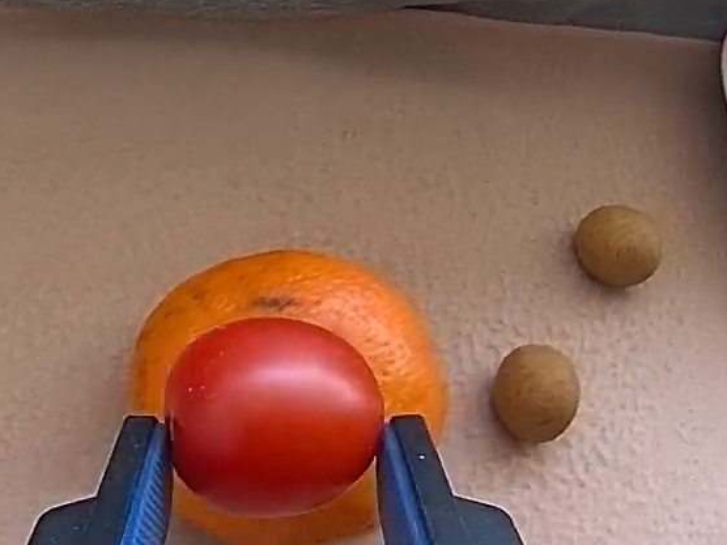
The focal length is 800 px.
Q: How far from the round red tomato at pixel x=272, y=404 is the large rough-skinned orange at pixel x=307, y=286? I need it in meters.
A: 0.066 m
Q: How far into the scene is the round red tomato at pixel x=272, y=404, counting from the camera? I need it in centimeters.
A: 10.8 cm
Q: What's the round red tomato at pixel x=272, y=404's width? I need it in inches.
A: 1.2 in
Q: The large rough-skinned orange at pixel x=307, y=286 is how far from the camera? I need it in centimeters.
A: 17.2 cm
